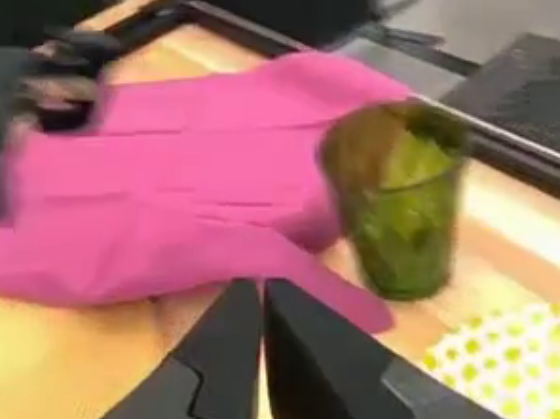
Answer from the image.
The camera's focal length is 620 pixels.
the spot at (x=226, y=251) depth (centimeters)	46.5
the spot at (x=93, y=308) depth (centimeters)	48.9
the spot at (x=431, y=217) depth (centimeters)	37.9
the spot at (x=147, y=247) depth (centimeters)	52.7
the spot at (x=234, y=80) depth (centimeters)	70.8
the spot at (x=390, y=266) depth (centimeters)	41.6
